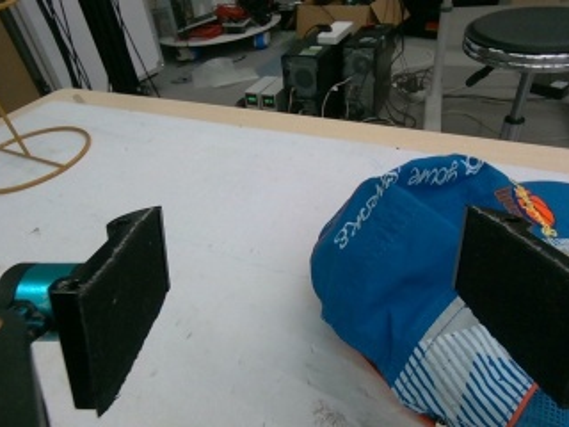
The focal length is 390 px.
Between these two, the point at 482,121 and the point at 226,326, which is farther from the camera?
the point at 482,121

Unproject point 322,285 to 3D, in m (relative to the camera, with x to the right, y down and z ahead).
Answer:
(0.022, 0.042, 0.229)

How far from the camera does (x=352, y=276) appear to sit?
203mm

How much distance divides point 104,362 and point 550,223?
276mm

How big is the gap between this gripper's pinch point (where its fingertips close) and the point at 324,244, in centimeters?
11.9

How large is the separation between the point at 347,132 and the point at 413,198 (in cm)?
28.2

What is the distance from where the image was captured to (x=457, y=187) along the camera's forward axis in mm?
261

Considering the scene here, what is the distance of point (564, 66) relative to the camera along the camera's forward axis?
82.6cm

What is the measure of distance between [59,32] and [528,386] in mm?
1453

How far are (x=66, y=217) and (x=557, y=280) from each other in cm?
41.8

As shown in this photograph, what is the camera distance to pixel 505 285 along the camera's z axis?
0.084 metres

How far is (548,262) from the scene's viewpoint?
7.2 cm

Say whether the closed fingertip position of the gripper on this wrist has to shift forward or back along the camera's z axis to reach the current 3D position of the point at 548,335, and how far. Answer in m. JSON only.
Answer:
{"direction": "back", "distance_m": 0.041}

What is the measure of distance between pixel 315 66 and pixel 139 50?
131.2cm

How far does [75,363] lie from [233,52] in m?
3.084

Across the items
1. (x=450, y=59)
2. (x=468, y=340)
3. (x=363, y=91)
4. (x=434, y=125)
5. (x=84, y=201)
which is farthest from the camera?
(x=450, y=59)

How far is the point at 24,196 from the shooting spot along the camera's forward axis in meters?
0.426

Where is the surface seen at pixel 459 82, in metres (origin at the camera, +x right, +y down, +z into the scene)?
(0.919, -0.688, 2.056)

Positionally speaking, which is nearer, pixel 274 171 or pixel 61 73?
pixel 274 171

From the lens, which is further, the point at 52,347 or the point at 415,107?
the point at 415,107

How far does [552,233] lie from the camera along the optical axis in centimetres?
24.8

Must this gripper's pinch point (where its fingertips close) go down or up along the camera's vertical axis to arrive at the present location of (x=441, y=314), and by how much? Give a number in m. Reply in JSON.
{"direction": "down", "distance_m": 0.042}

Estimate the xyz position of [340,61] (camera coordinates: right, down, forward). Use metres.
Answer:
(0.243, -0.665, 1.695)

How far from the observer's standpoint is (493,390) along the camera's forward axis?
172 mm

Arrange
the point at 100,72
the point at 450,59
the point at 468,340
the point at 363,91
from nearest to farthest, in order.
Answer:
the point at 468,340, the point at 363,91, the point at 100,72, the point at 450,59

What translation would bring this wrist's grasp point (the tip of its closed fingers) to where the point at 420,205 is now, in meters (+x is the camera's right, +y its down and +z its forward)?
(0.065, -0.010, 0.090)

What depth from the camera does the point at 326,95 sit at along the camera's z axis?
1.675m
